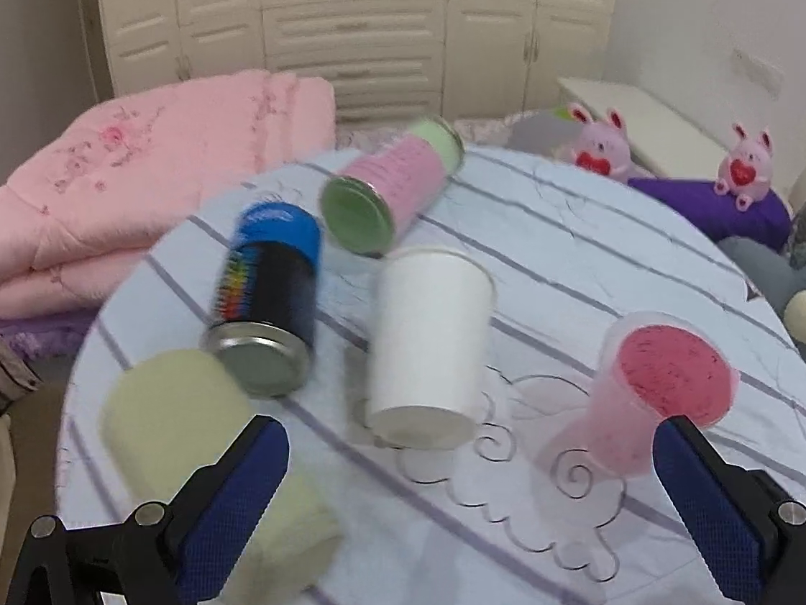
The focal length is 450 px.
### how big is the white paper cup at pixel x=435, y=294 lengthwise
It's about 10.2 cm long.

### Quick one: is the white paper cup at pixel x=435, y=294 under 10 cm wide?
yes

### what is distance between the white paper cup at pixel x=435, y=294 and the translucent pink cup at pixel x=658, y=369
Straight line: 11.8 cm.

